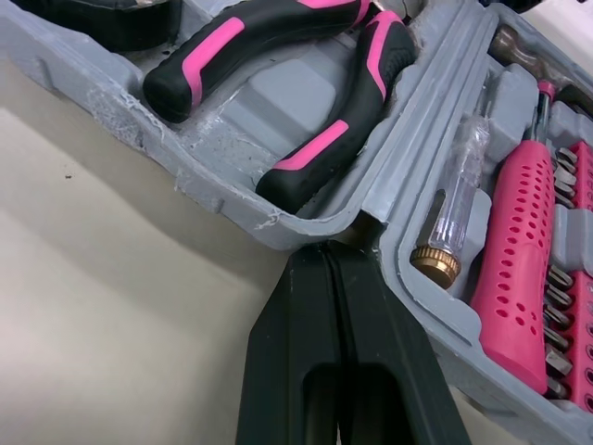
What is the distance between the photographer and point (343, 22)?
130 millimetres

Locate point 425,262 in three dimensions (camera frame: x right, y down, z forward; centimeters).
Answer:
(3.4, 1.0, 9.5)

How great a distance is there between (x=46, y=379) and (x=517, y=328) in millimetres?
110

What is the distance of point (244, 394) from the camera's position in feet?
0.197

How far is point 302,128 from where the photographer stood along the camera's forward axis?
10.6 centimetres

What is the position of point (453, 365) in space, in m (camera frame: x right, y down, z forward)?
(0.038, 0.034, 0.087)

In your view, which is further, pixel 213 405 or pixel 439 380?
pixel 213 405

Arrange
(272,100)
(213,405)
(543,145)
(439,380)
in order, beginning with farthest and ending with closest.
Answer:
(543,145), (272,100), (213,405), (439,380)

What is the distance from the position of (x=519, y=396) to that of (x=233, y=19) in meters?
0.119

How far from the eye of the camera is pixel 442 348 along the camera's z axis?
0.276 feet

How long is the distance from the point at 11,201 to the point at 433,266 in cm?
10.2

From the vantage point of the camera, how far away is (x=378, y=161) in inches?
4.08

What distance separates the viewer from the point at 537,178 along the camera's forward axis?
0.426 feet

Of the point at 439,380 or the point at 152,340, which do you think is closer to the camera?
the point at 439,380

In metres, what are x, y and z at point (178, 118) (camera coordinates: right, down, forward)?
(-0.029, -0.026, 0.088)

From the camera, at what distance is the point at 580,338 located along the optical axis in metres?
0.106

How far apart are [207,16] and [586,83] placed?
0.655 feet

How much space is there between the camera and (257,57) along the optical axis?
11.0cm

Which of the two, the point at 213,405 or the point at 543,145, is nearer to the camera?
the point at 213,405

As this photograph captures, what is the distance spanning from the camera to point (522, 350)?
0.092 m

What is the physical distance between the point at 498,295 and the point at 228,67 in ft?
0.321

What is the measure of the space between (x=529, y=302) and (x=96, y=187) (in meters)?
0.120

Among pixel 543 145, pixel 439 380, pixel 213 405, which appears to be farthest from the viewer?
pixel 543 145
